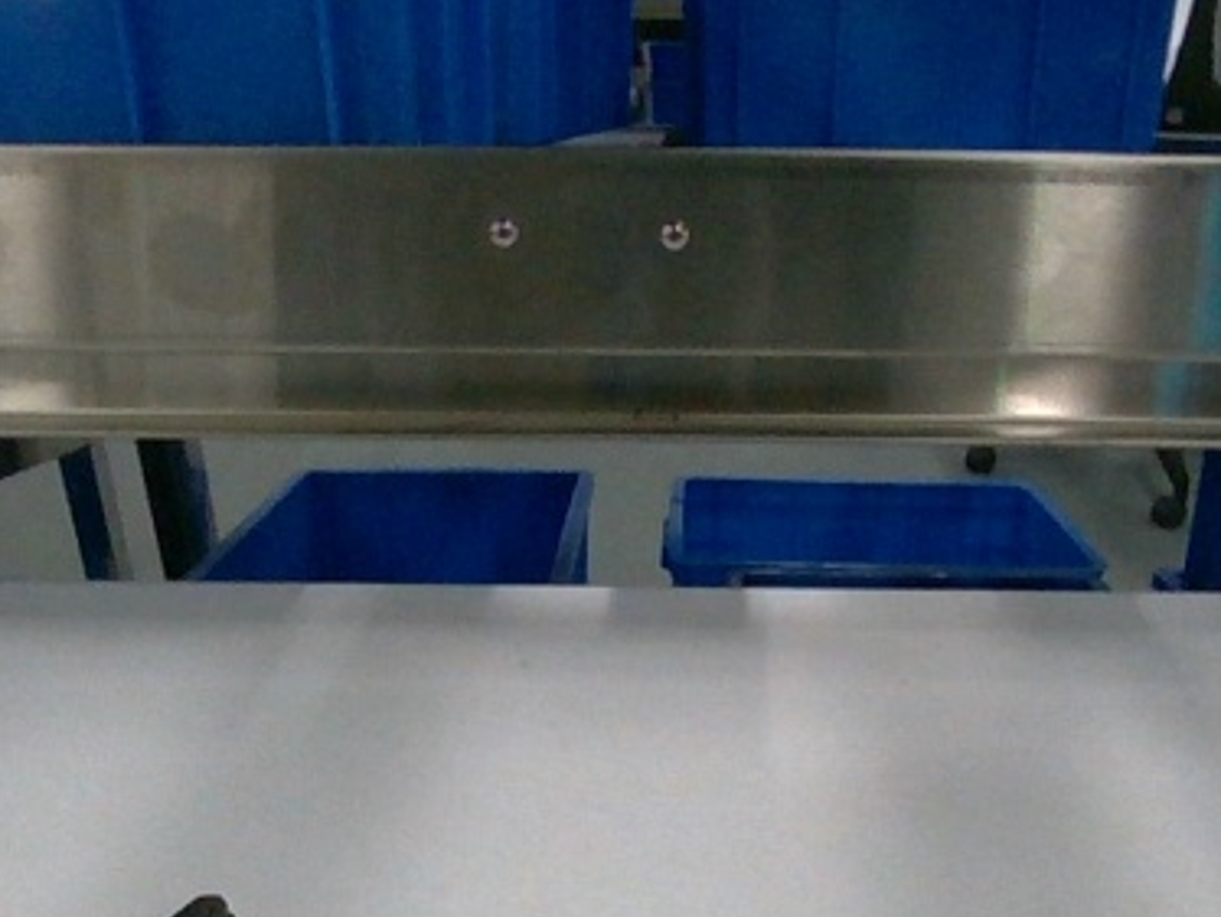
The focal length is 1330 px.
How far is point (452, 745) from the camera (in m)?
0.454
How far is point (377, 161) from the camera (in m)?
0.425
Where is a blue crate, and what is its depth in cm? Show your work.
Location: (860, 14)
Opposite edges: (690, 16), (1170, 16)
Size in the image = 1170 - 690 = 480 px
Real size ≈ 32.2 cm
Depth = focal length · real size / size in the image = 1330 · 32.2 / 480 = 89.2 cm
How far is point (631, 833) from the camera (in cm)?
41.4
